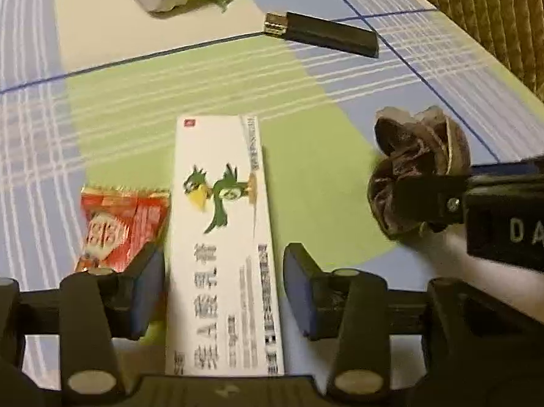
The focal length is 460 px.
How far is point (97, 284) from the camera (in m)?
0.100
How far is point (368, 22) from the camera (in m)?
0.338
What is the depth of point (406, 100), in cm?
27.8
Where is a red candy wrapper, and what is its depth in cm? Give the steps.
Location: (123, 221)
Endpoints: (87, 229), (160, 233)
Span in the image = sqrt((160 - 87)^2 + (233 - 229)^2) = 73 px
Physical span: about 3.1 cm
Distance = focal length * physical span / span in the image = 460 * 3.1 / 73 = 19.5 cm
